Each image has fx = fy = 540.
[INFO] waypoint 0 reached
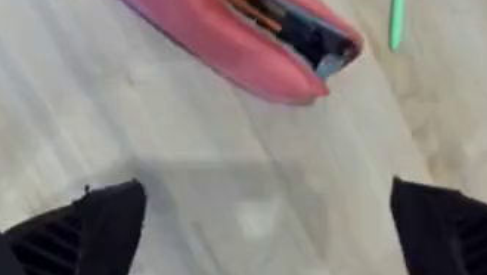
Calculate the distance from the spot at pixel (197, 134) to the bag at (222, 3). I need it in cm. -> Around 12.9 cm, point to point.
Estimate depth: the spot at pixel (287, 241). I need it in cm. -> It's about 50.0 cm away.
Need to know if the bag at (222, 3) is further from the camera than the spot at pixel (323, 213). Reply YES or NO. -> NO
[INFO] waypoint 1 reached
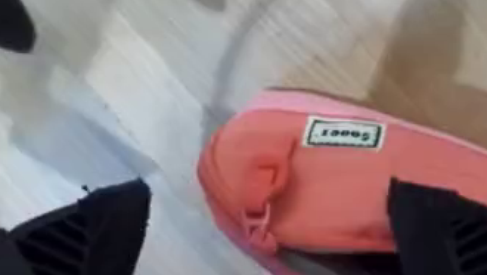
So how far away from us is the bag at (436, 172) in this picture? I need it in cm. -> Its depth is about 21.4 cm.
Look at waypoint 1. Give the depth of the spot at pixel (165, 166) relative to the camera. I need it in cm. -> Around 32.3 cm.
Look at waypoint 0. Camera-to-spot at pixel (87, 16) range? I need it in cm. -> It's about 46.4 cm away.
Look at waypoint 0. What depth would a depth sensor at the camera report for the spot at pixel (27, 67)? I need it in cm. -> 45.7 cm or so.
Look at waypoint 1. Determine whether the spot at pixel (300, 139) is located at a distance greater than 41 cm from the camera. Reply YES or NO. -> NO
